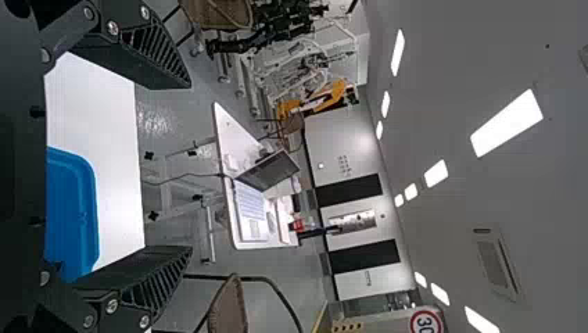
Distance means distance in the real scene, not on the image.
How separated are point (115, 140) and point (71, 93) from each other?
3.86 inches

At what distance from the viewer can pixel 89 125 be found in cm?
46.7

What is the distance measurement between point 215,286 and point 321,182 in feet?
20.766

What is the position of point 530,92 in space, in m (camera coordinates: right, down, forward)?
(1.792, -0.563, 2.308)

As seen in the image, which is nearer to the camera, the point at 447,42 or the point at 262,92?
the point at 447,42

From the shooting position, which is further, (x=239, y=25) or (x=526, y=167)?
(x=526, y=167)

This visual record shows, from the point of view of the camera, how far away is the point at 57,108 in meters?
0.418

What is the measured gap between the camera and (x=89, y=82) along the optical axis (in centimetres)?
48.7

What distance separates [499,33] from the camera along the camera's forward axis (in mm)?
2626

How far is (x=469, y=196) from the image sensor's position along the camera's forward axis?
4022 mm

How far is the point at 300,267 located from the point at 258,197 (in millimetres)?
4835

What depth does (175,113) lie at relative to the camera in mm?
2354

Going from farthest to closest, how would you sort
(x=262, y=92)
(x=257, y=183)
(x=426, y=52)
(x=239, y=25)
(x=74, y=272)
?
(x=262, y=92) > (x=426, y=52) > (x=239, y=25) > (x=257, y=183) > (x=74, y=272)

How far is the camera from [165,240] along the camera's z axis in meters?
1.827

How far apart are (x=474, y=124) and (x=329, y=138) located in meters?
5.013

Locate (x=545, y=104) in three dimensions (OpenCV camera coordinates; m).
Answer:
(1.890, -0.462, 2.285)

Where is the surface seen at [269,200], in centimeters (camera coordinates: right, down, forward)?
(-15.7, 19.2, 163.6)

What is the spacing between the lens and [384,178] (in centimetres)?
844.7

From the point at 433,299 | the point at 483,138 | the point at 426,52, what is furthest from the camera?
the point at 433,299

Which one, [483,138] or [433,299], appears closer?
[483,138]

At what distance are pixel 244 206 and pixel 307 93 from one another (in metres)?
4.560

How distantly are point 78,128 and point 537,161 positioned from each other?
3122 millimetres

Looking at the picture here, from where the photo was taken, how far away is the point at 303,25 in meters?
3.244
